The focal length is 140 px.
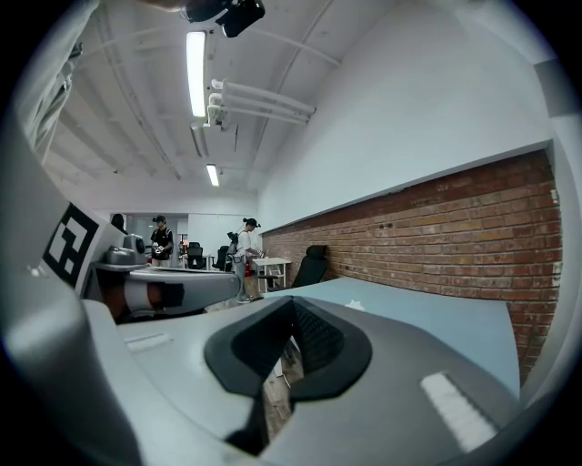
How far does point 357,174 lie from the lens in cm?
96.2

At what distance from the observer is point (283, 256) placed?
2771 mm

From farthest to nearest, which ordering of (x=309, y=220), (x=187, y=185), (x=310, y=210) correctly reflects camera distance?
(x=187, y=185)
(x=309, y=220)
(x=310, y=210)

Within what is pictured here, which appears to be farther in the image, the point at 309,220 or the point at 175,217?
the point at 175,217

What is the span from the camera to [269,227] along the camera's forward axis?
326.4 cm

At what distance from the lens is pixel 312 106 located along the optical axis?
1.488 meters

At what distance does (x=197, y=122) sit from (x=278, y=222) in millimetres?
2198

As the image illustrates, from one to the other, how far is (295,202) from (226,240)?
3.254 meters

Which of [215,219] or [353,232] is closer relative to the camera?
[353,232]

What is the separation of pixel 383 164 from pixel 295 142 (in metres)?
1.669

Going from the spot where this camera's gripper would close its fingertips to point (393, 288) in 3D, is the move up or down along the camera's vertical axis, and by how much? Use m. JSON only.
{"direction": "down", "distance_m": 0.368}

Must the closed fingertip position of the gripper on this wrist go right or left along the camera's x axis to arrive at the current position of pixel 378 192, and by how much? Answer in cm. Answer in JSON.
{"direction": "right", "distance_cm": 58.3}

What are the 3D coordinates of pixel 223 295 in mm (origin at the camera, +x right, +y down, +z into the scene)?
(-66, 64, 113)

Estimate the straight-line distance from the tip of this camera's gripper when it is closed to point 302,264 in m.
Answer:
1.605

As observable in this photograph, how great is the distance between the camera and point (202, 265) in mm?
3512

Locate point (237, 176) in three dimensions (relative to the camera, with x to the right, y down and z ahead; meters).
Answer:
(-1.653, -1.536, 3.763)

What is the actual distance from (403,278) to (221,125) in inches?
107.48

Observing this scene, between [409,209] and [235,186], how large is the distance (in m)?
4.820

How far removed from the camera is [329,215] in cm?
148.7

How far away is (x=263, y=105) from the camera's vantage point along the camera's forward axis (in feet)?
4.413

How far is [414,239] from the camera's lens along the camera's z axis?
0.696 m

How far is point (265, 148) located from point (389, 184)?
269.6cm

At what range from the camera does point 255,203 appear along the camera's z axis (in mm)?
4718

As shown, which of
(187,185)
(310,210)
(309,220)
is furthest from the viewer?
(187,185)

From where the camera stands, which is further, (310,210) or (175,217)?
(175,217)

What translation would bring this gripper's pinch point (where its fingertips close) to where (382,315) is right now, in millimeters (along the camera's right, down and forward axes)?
(419, 353, 396)

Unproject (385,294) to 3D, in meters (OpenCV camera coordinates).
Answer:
(0.574, 0.418, 0.711)
